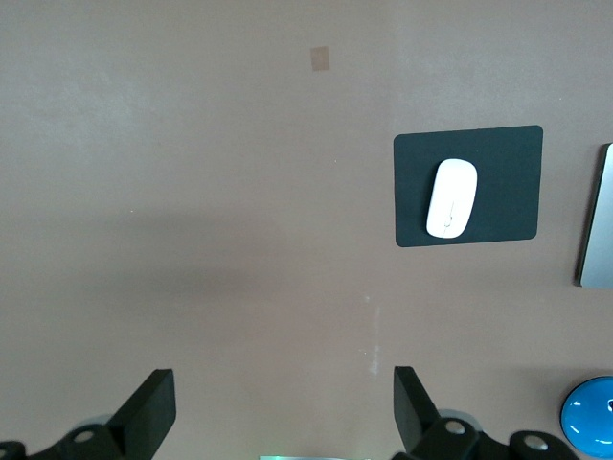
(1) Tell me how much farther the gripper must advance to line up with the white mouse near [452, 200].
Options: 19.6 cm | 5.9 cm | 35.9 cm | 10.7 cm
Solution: 35.9 cm
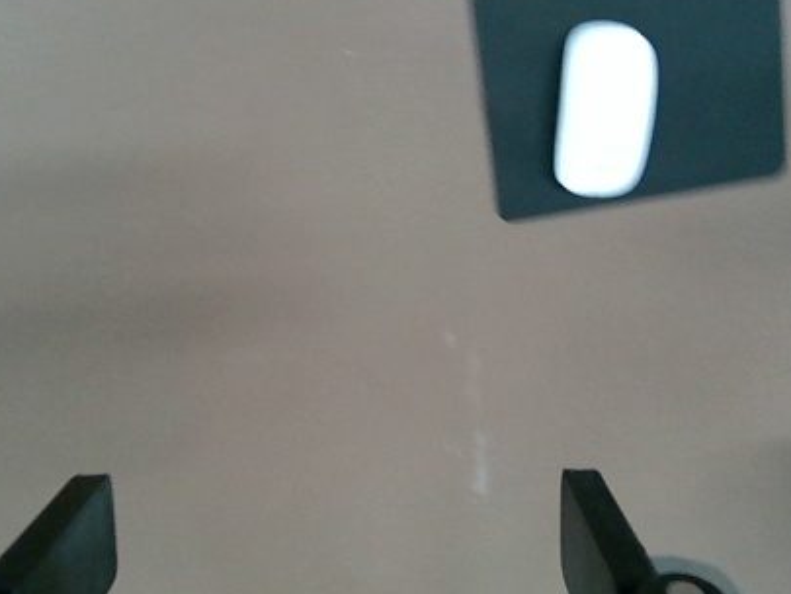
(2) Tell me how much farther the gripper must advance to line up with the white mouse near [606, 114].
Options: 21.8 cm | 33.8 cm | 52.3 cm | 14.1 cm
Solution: 33.8 cm
